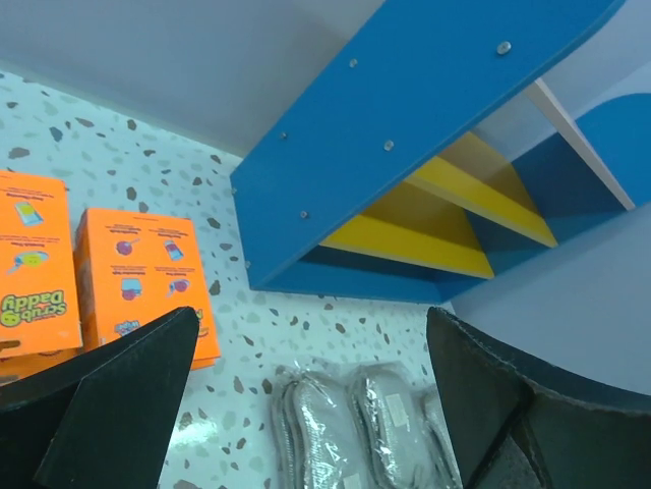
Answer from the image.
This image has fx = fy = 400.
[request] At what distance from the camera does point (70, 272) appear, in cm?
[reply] Looks like 31 centimeters.
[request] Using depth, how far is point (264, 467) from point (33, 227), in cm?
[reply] Just about 33 centimeters.
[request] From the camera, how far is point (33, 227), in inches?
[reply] Estimated at 12 inches.
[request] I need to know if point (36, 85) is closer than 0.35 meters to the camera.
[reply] No
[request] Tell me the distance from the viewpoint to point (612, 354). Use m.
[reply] That's 0.73 meters.
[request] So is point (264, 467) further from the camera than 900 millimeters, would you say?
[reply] No
